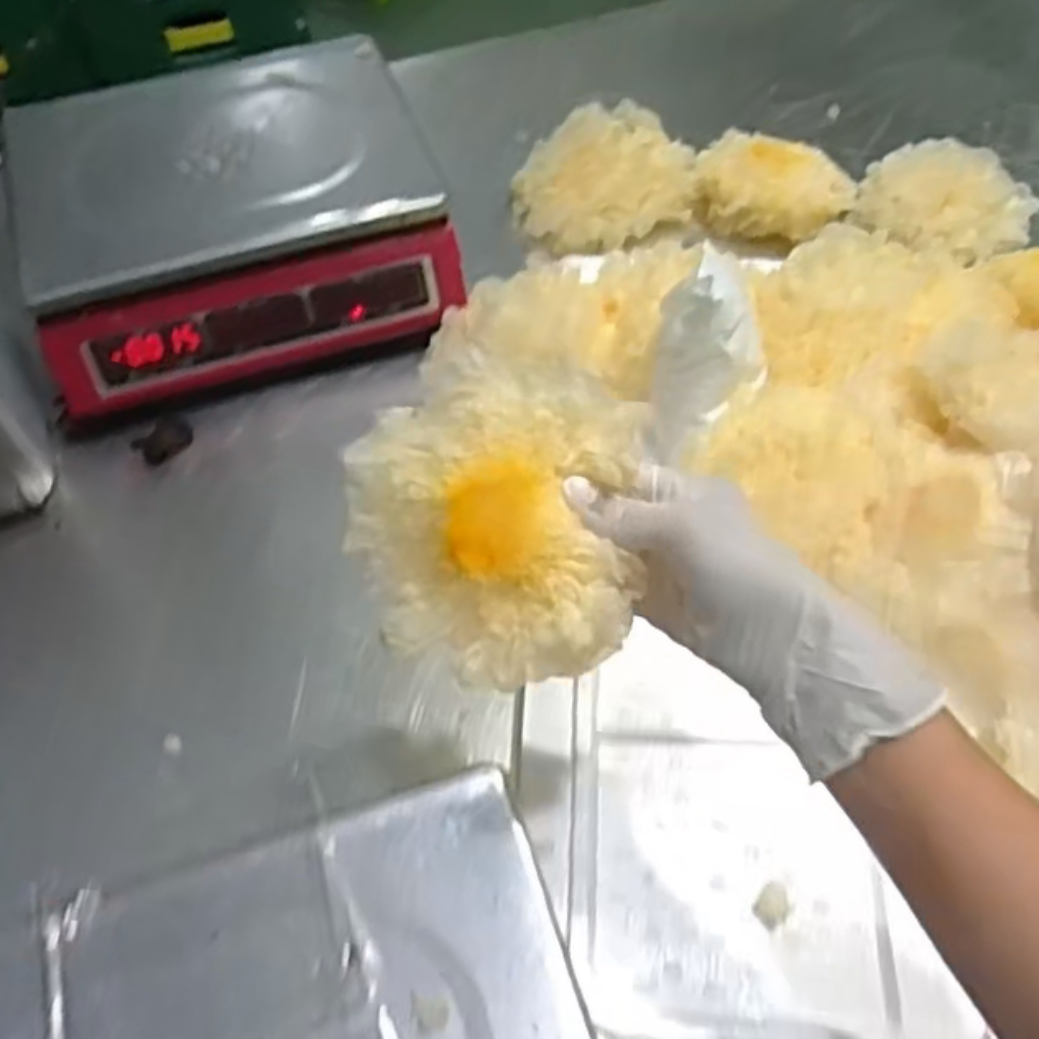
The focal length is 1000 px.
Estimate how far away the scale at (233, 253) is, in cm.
76.1
